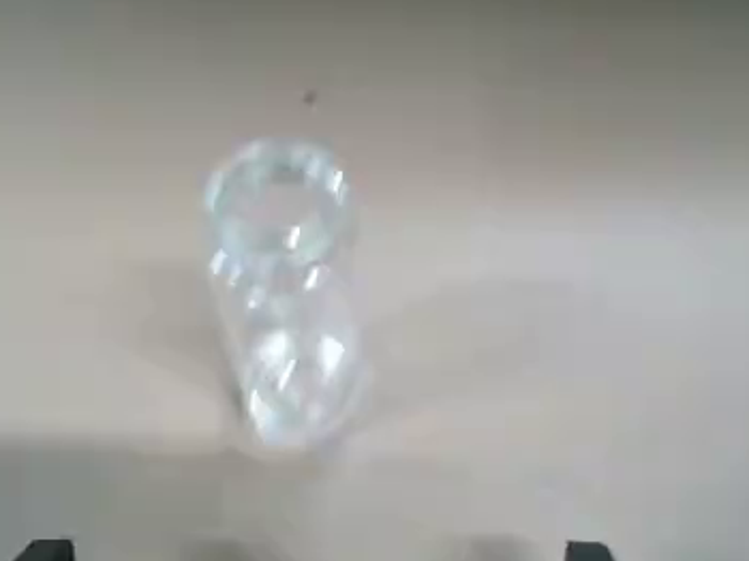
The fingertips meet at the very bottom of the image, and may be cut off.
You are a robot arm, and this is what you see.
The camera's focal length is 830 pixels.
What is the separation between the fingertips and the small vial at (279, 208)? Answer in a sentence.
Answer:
Measured at the fingertips, my distance to the small vial at (279, 208) is 3.1 inches.
